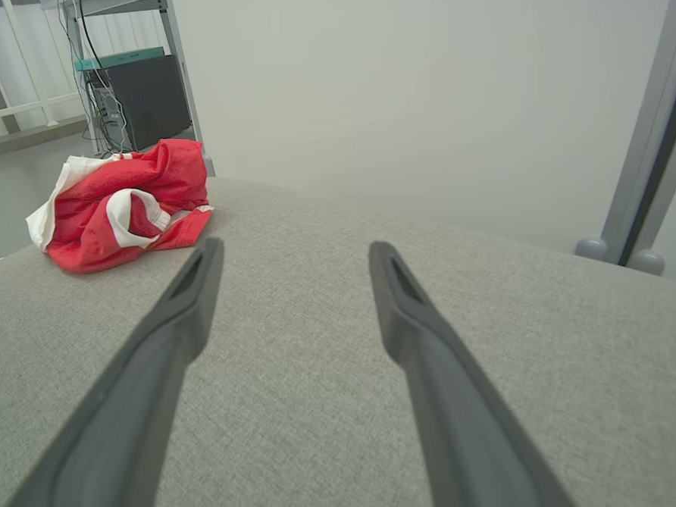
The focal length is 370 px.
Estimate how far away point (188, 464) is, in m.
0.196
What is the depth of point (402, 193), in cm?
73.6
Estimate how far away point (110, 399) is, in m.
0.060
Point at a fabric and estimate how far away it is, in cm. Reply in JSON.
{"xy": [125, 208], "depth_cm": 33.4}
